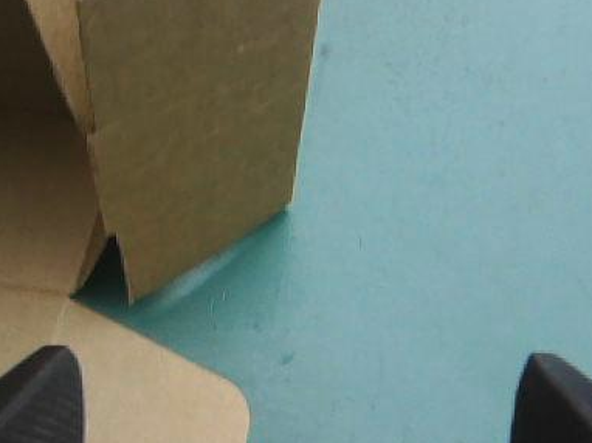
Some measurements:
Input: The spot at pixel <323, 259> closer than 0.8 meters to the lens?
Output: Yes
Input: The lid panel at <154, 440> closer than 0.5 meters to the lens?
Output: Yes
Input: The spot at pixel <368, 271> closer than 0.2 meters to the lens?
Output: No
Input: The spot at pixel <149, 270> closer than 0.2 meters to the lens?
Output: No
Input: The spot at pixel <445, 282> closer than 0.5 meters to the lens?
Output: Yes
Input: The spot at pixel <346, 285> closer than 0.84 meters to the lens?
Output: Yes
